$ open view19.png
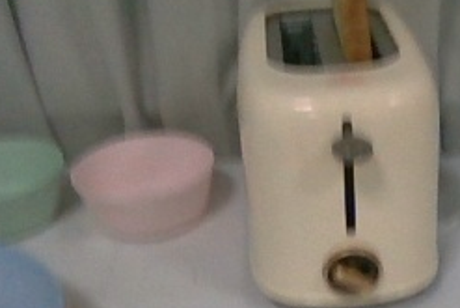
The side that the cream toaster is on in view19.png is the right.
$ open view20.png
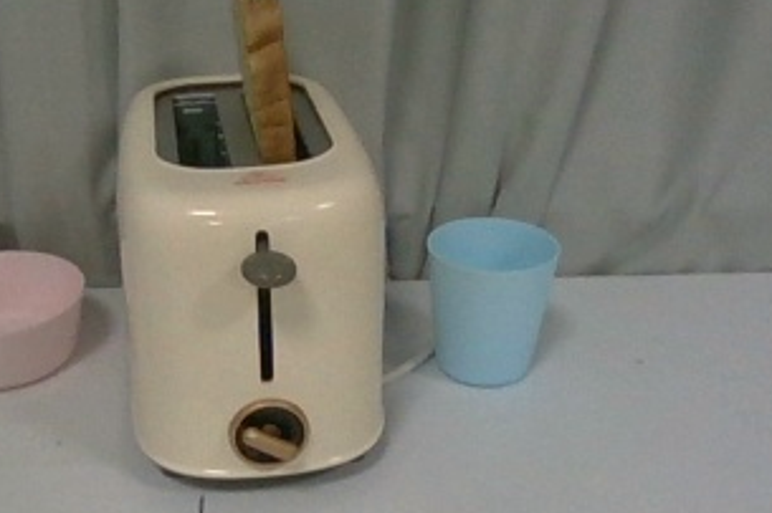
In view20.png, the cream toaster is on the left.
